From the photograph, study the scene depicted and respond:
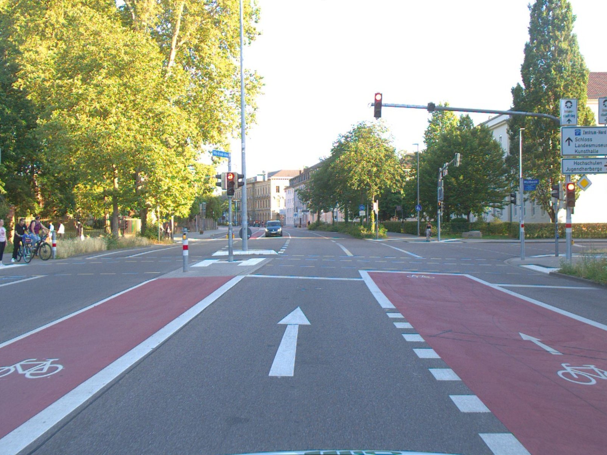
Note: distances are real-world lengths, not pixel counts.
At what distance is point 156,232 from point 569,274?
122 ft

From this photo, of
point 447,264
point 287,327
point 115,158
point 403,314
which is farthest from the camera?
point 115,158

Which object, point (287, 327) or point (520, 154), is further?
point (520, 154)

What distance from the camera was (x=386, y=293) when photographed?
526 inches

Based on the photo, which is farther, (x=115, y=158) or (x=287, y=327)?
(x=115, y=158)

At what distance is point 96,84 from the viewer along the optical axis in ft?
123

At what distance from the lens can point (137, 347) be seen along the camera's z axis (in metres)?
7.51

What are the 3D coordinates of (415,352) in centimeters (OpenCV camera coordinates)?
(136, 143, 735)

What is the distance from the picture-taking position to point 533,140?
54.2 metres

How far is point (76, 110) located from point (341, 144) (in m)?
31.6

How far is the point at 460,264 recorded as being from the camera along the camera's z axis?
78.6ft

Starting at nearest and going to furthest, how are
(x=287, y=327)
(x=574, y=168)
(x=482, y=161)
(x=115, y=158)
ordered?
1. (x=287, y=327)
2. (x=574, y=168)
3. (x=115, y=158)
4. (x=482, y=161)

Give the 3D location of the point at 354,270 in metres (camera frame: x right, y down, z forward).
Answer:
(1.63, 1.30, 19.31)

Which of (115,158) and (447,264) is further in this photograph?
(115,158)

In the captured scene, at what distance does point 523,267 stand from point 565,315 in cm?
1318

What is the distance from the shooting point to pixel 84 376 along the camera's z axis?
6168 millimetres

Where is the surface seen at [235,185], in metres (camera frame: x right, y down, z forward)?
(-2.52, -1.46, 22.65)

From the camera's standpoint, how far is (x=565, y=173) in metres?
21.4

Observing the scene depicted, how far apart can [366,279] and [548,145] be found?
39.5m

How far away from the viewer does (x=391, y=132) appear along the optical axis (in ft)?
182

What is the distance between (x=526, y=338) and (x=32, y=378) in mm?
6049

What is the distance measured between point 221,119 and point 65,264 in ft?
92.3

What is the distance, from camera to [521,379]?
19.9 ft
